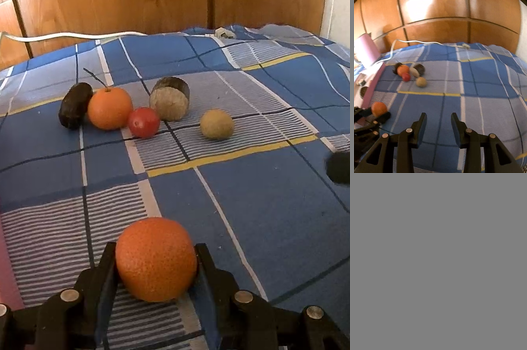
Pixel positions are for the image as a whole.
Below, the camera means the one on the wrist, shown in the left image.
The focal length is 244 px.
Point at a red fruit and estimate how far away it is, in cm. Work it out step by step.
Location: (144, 122)
Endpoints: (128, 123), (160, 123)
Size in the image = 160 - 128 = 32 px
True size ~ 2.5 cm
Distance from the camera = focal length * true size / size in the image = 244 * 2.5 / 32 = 19.1 cm
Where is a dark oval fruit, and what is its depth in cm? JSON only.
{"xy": [75, 104], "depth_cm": 19.4}
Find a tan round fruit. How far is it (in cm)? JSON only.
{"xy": [216, 124], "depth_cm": 17.9}
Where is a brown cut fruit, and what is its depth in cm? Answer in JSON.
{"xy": [169, 103], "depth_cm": 19.8}
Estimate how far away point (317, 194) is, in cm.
14.4
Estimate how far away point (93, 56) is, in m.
0.34
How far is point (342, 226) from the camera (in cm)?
12.2
